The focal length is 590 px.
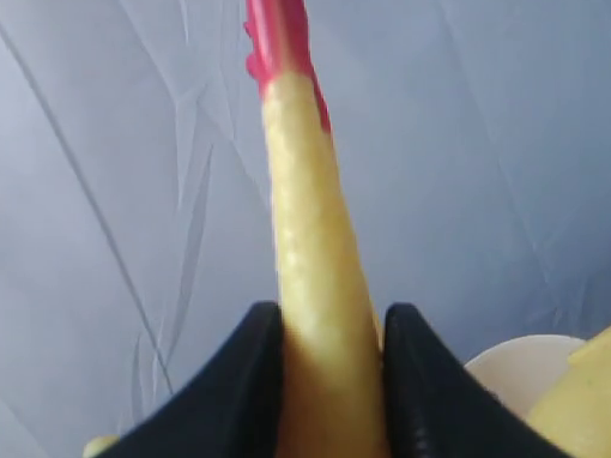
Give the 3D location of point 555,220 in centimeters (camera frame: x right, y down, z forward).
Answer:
(28.7, -1.0, 67.2)

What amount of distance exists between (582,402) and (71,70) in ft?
1.374

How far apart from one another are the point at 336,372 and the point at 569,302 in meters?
0.683

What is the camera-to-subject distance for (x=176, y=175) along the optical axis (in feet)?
1.645

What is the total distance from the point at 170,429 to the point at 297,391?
33 mm

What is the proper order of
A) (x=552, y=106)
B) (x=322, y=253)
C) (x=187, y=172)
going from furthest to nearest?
(x=552, y=106), (x=187, y=172), (x=322, y=253)

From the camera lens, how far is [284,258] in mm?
115

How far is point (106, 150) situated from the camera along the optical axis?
476 millimetres

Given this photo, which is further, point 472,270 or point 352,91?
point 472,270

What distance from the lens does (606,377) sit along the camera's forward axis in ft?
1.083

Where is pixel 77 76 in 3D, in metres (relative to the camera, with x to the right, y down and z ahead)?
(-0.177, -0.119, 0.460)

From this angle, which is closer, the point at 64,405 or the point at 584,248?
the point at 64,405

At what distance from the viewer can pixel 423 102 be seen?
1.898 feet

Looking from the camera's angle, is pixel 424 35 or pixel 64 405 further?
pixel 424 35

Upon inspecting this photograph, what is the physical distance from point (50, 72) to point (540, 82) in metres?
0.473

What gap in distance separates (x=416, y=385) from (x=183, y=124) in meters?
0.438

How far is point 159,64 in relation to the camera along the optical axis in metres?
0.479

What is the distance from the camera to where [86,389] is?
0.517m

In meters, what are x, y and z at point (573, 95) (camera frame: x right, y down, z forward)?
(0.293, -0.146, 0.630)

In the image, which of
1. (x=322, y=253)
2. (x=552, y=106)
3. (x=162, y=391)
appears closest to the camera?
(x=322, y=253)

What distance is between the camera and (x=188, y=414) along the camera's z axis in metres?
0.079

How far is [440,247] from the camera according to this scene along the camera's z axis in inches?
24.70

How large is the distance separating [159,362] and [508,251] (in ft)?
1.276
